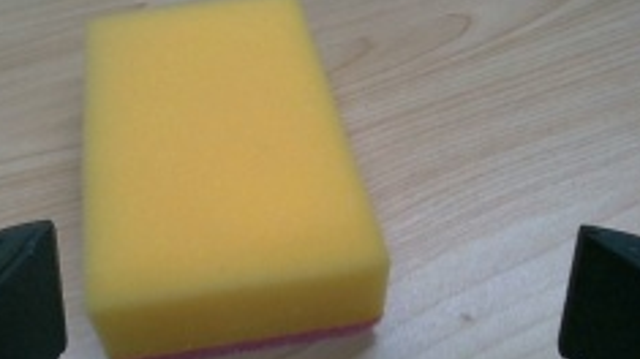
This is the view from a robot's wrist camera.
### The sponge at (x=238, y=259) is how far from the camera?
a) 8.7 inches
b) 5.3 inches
b

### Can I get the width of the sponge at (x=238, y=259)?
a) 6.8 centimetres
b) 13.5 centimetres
a

